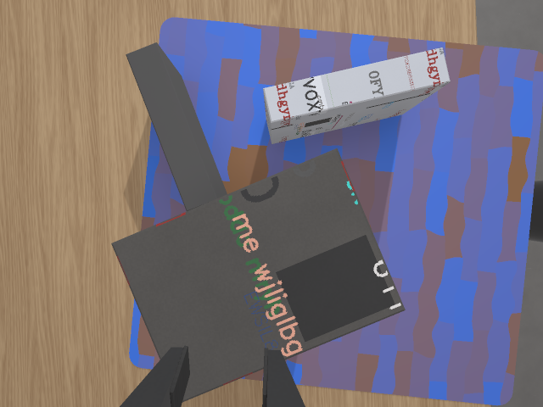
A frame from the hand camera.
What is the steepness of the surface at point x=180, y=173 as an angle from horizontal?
0°
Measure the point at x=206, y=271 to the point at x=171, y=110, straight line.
0.169 m
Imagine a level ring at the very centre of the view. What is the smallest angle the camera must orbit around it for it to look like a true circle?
1°
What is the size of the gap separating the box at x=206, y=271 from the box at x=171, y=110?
0.008 m
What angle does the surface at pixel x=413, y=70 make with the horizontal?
0°
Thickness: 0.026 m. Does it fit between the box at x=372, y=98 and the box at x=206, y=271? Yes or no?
yes
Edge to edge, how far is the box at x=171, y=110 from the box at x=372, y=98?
0.052 m
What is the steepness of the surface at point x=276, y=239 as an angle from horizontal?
0°
